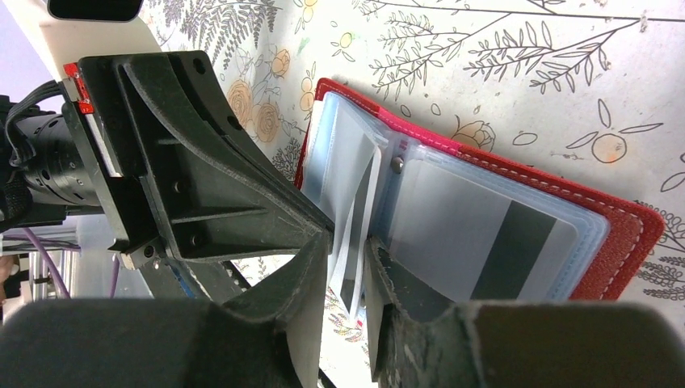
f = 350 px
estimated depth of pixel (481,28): 13.7 centimeters
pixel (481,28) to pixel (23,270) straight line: 161.4 centimeters
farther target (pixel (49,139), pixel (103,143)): pixel (49,139)
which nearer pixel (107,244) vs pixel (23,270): pixel (107,244)
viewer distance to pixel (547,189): 12.1 centimeters
